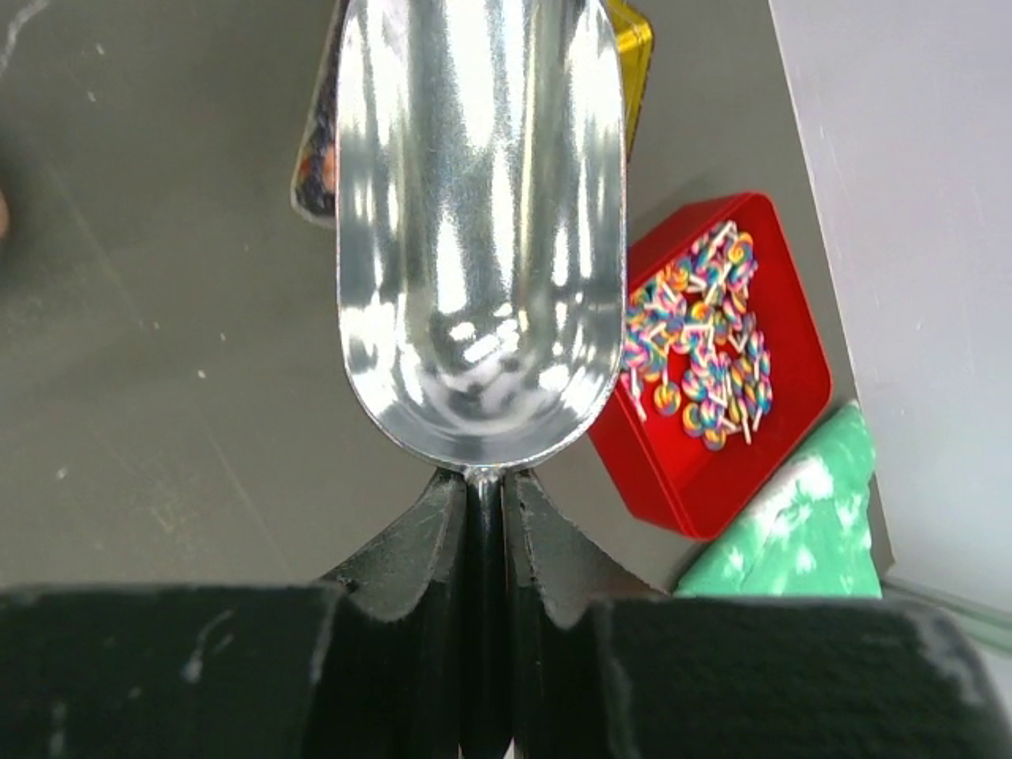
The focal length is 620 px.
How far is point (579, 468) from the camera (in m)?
0.432
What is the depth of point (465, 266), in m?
0.122
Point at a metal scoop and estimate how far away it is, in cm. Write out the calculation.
Pixel: (483, 130)
Edge pixels: (338, 264), (623, 261)
Span in pixels = √((623 - 338)² + (264 - 261)²) = 285 px
Real span ≈ 5.8 cm
Distance from the camera = focal length · real span / span in pixels = 620 · 5.8 / 285 = 12.6 cm
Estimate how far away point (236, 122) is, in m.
0.302
